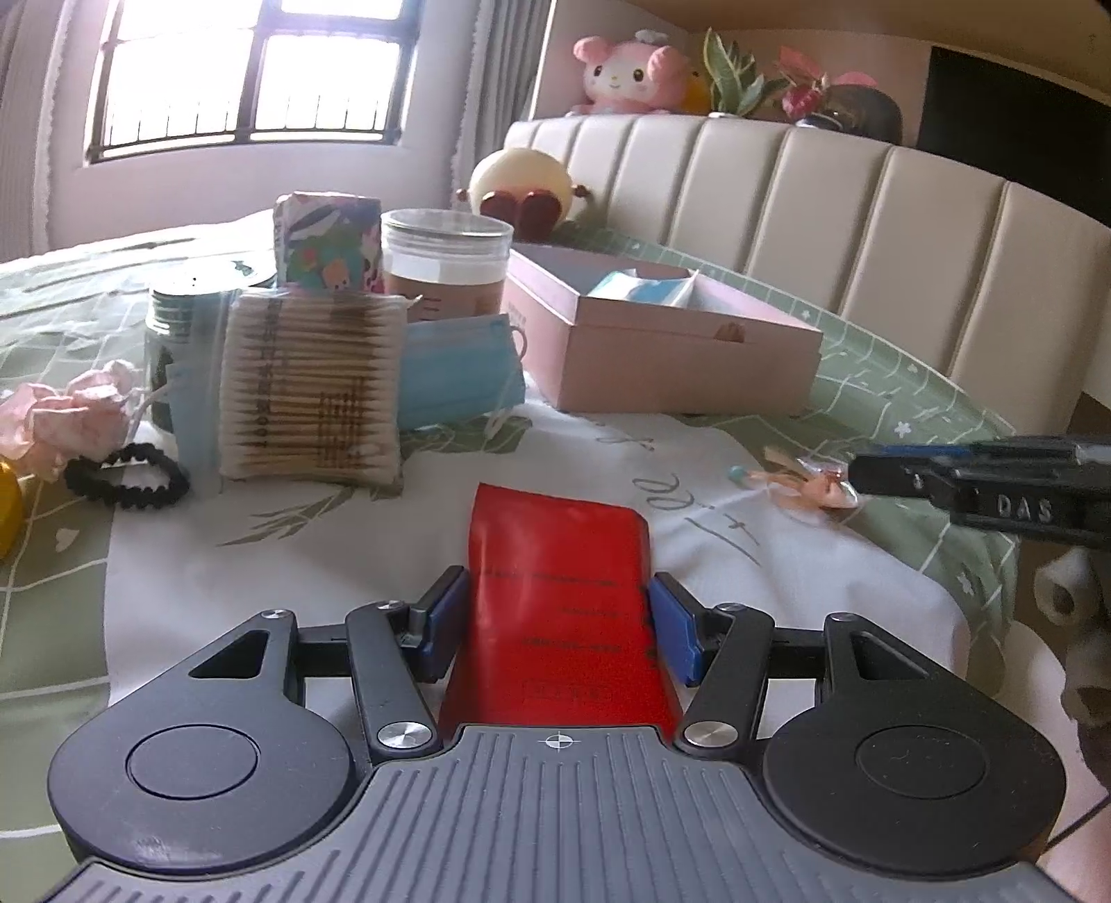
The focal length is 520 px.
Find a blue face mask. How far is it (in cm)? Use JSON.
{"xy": [460, 368], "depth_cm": 24.0}
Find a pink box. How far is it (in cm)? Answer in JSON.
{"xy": [727, 352], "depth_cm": 30.6}
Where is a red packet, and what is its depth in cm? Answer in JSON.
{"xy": [561, 641], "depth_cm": 12.6}
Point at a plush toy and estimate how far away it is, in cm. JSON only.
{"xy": [634, 76], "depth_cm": 117.7}
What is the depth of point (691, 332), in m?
0.292
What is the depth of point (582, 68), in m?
1.266
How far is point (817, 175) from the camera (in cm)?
63.9
